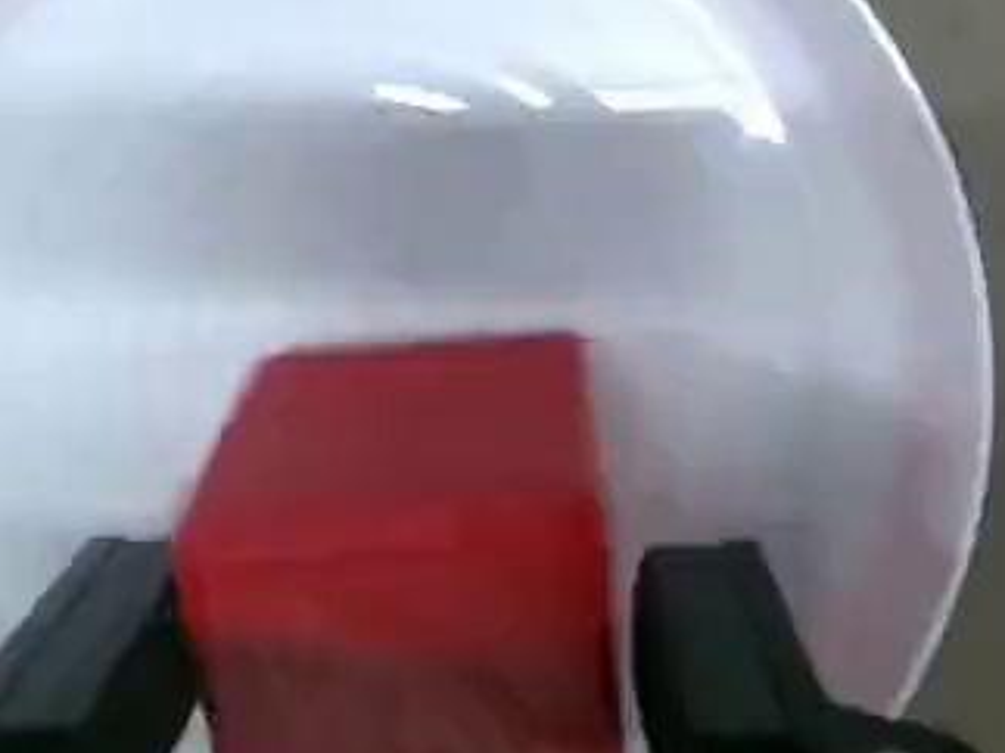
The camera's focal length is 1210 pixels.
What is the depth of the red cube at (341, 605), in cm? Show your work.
Physical span ≈ 4.6 cm
Opposite edges: (184, 616), (607, 588)
Span in the image = sqrt((607 - 184)^2 + (616 - 588)^2) = 424 px
Depth = focal length * physical span / span in the image = 1210 * 4.6 / 424 = 13.1 cm
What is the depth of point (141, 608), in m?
0.12
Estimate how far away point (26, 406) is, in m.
0.19
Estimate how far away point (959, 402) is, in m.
0.17
